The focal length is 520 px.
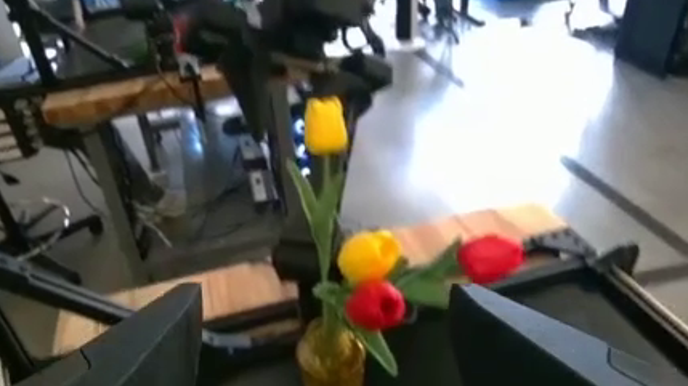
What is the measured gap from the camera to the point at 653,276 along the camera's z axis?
73.51 inches

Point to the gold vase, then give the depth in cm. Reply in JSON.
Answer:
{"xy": [331, 370], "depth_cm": 52.8}

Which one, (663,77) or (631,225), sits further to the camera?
(663,77)

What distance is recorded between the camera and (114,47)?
5.503ft

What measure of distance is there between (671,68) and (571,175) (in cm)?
124.4

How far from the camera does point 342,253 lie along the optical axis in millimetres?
340

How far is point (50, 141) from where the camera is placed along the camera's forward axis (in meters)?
1.545

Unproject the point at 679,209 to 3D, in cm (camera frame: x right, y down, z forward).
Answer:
(131.0, 6.7, 218.7)

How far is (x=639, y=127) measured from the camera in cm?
276.5

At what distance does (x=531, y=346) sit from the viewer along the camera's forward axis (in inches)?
3.12

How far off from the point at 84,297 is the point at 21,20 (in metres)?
1.348

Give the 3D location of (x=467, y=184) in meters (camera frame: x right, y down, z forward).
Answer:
(0.545, -0.033, 2.418)

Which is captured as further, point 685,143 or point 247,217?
point 685,143

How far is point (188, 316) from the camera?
0.088 m

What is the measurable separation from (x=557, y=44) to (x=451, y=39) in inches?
28.87

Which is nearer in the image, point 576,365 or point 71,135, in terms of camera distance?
point 576,365

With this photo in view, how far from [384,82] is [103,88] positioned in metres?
1.228

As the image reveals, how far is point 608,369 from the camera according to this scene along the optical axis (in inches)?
2.82
